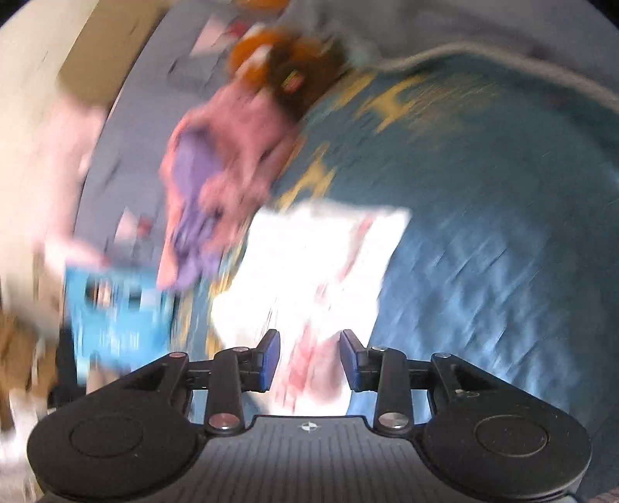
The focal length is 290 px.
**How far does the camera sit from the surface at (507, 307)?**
approx. 11.4 centimeters

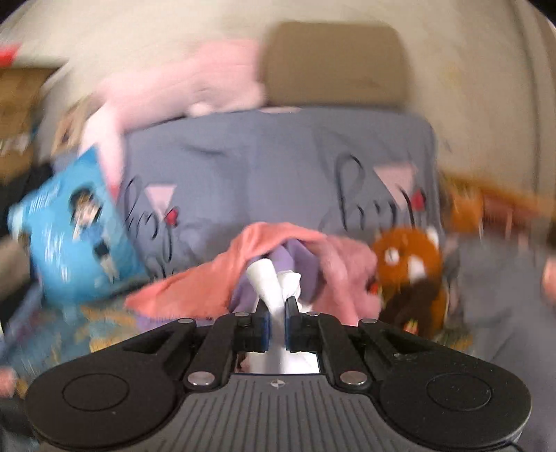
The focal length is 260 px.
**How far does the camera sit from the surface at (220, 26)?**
approx. 51.2 centimeters

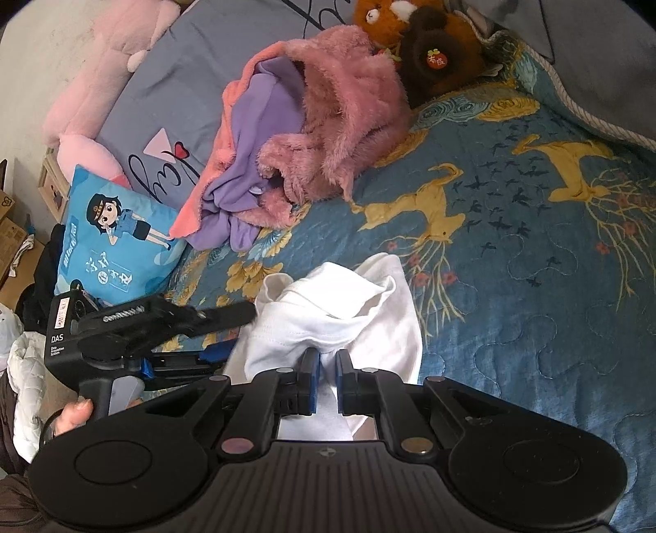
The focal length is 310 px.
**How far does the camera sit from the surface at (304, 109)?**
approx. 34.7 centimeters

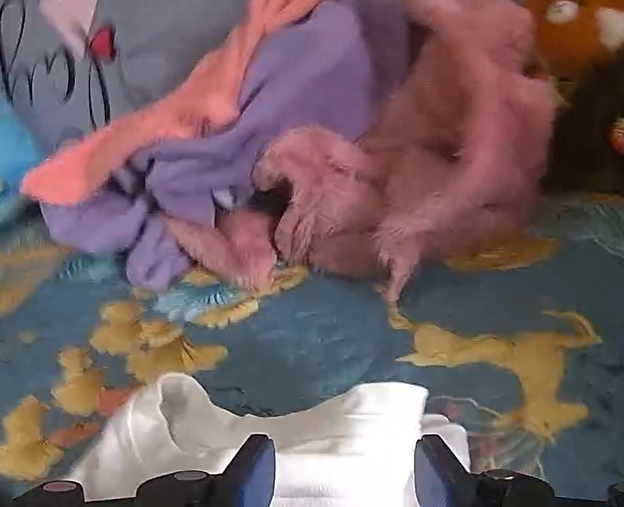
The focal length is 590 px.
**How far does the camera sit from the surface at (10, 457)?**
approx. 26.7 centimeters

